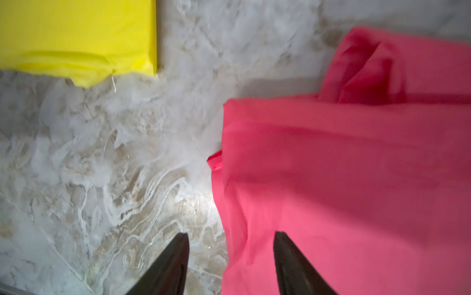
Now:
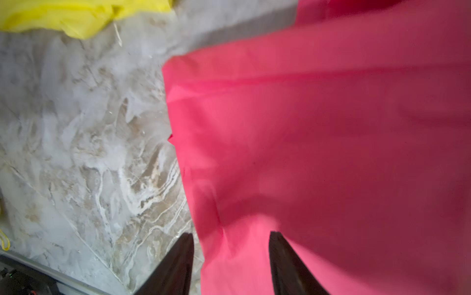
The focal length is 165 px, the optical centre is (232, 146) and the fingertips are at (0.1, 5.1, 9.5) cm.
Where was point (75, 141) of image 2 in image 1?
[65, 161]
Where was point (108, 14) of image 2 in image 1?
[108, 73]
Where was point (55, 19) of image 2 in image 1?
[66, 72]
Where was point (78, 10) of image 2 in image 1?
[86, 69]
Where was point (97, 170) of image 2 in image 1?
[82, 187]
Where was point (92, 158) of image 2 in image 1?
[79, 176]
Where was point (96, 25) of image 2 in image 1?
[98, 79]
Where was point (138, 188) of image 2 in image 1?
[119, 202]
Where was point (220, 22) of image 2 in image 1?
[188, 87]
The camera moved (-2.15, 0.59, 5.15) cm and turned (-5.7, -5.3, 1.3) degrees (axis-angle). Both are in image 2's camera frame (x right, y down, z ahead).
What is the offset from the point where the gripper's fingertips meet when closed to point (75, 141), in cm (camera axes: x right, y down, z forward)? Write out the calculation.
Same point in image 1: (65, 161)
Lens distortion: small
Corrected for the turn = (65, 161) rotated by (5.7, 5.3, -1.3) degrees = (94, 147)
Shift in x = 94 - 75 = 19 px
Pixels from centre = 94 - 232 = -138 px
Depth = (focal length · move right - pixels from centre · move ahead) / shift = (165 · (-2.15) - (-138) · 5.15) / 19 = (-354.75 - (-710.7)) / 19 = 355.95 / 19 = 18.7 cm
Right of the camera = (x - centre x) · depth / focal length = (75 - 232) · 18.7 / 165 = -17.8 cm
Down from the camera = (y - centre y) · depth / focal length = (141 - 146) · 18.7 / 165 = -0.6 cm
Offset = (right, down, depth) - fingertips = (-17.8, -0.6, 18.7) - (0.1, 5.1, 9.5) = (-17.9, -5.7, 9.2) cm
Between the fingers? no
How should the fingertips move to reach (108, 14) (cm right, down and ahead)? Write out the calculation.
Same point in image 1: (108, 73)
Lens distortion: small
Corrected for the turn = (108, 73) rotated by (5.7, 5.3, -1.3) degrees = (124, 61)
Shift in y = 61 - 14 = 47 px
Pixels from centre = 61 - 146 = -85 px
Depth = (focal length · move down - pixels from centre · move ahead) / shift = (165 · 0.59 - (-85) · 5.15) / 47 = (97.35 - (-437.75)) / 47 = 535.1 / 47 = 11.4 cm
Right of the camera ≈ -8.6 cm
Down from the camera ≈ -8.5 cm
Offset = (right, down, depth) - fingertips = (-8.6, -8.5, 11.4) - (0.1, 5.1, 9.5) = (-8.7, -13.6, 1.9) cm
Between the fingers? no
